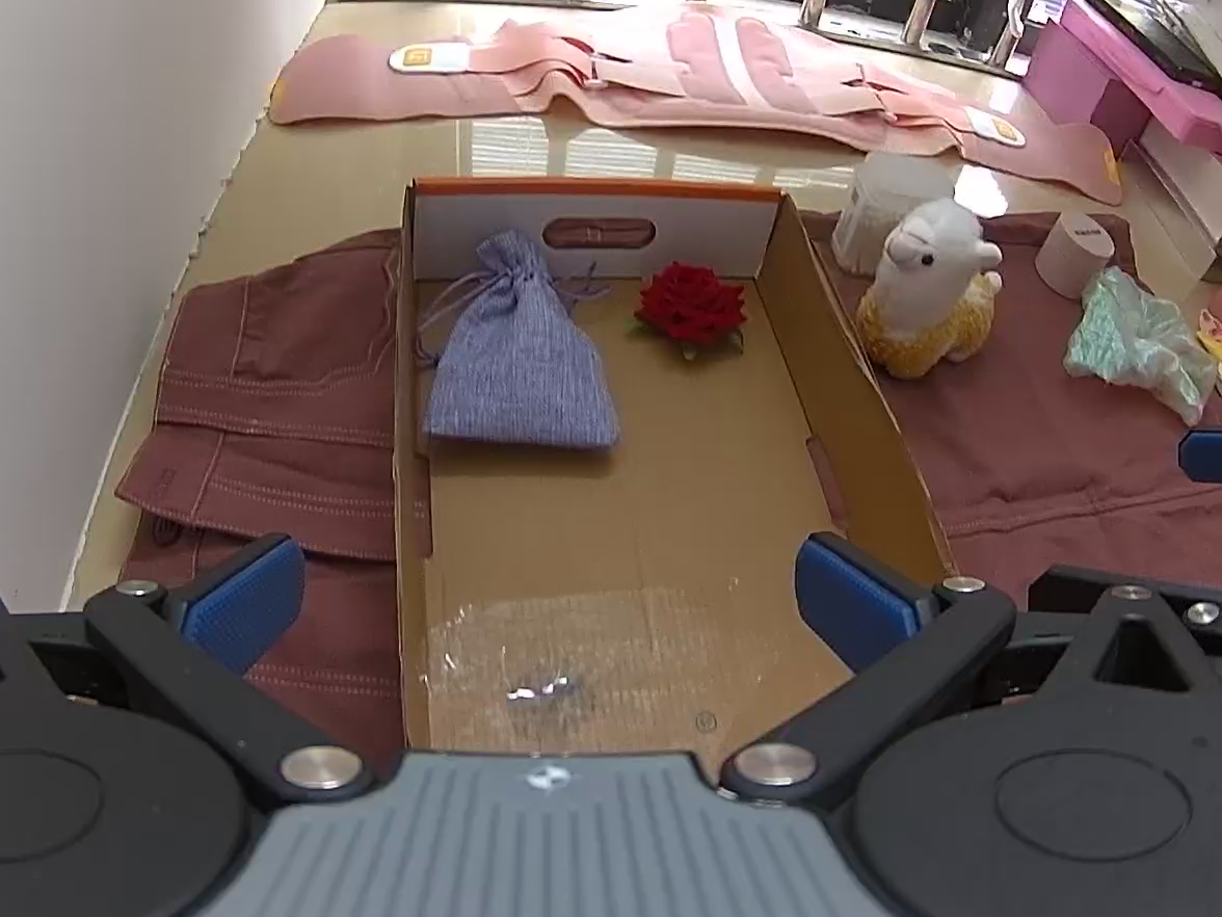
The red rose — how wide is it in reality? I need it in mm. Leave out the unit. -> 58
How far are the cardboard box seen at <583, 600> and the lilac drawstring pouch seen at <519, 374> from each other? I need it in mm. Leave out the unit. -> 113
Please compute the straight-line distance between the white-and-yellow plush alpaca seen at <929, 309> and the red rose seen at <687, 304>. I need it in mm. Leave out the unit. -> 141
